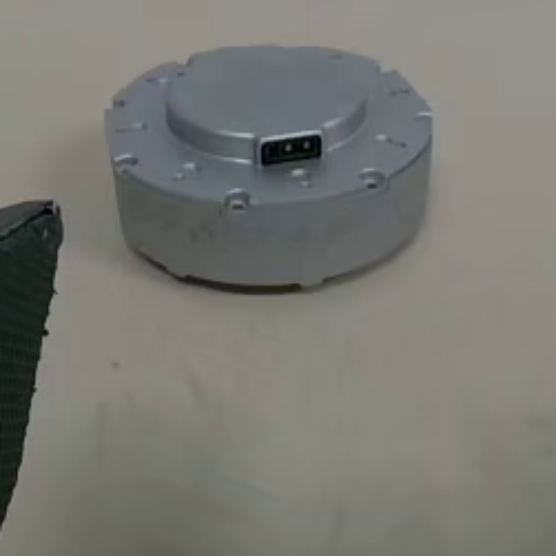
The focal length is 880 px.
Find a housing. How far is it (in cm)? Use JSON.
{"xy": [266, 173], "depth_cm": 20.7}
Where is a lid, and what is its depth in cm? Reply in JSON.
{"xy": [266, 103], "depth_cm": 22.0}
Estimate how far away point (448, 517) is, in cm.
15.4
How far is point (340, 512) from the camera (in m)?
0.16
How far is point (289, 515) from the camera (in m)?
0.16
